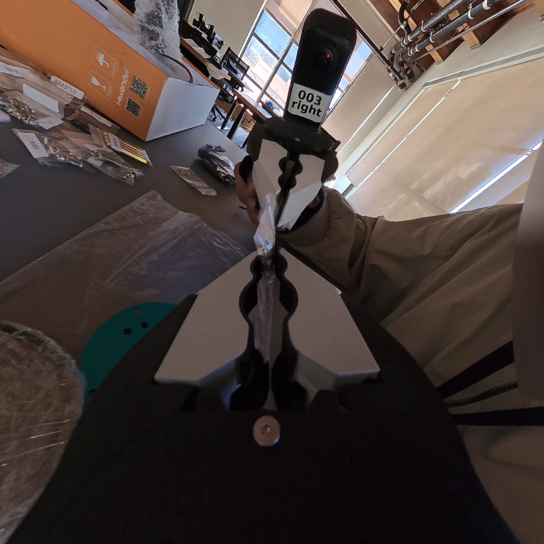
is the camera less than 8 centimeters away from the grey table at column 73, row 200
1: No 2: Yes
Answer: 1
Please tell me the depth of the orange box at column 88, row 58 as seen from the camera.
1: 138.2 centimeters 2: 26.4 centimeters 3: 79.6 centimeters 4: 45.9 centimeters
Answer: 2
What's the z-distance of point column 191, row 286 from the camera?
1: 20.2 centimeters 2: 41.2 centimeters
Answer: 1
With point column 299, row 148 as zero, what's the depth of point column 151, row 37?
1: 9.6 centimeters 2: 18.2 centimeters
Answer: 2
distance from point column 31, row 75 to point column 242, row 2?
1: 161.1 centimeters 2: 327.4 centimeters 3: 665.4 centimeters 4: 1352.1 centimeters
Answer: 3
